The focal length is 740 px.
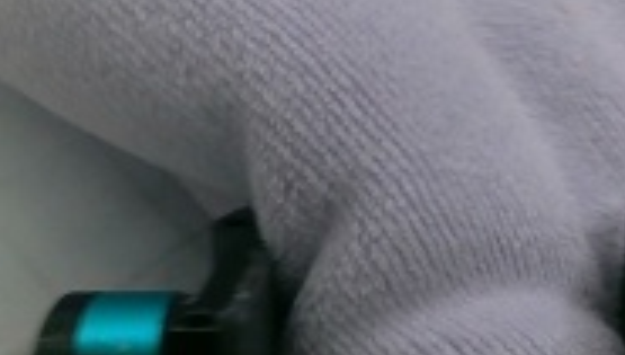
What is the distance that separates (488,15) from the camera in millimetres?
104

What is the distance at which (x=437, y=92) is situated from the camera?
0.086m

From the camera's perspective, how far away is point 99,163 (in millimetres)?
119

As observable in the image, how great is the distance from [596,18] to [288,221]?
0.222 feet

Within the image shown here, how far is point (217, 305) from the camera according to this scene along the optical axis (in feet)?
0.238

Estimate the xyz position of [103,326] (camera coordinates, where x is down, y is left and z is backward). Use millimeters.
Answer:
(15, 21, -74)

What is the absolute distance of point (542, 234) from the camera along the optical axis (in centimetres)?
8.6

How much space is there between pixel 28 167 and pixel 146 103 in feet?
0.131

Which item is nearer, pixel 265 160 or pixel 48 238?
pixel 265 160

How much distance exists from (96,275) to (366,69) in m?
0.053

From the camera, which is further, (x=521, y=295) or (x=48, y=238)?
(x=48, y=238)

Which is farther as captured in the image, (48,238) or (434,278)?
(48,238)

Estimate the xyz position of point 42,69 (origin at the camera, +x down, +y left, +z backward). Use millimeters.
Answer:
(-12, 30, -88)

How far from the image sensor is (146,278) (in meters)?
0.110

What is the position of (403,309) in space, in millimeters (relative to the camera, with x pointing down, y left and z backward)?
(14, -10, -79)

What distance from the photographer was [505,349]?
0.077 m

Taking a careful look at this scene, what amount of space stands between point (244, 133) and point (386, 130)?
0.052ft

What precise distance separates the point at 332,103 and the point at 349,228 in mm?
14

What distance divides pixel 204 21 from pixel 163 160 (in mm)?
19

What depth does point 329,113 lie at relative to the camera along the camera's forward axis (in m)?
0.081

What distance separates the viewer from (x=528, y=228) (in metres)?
0.085
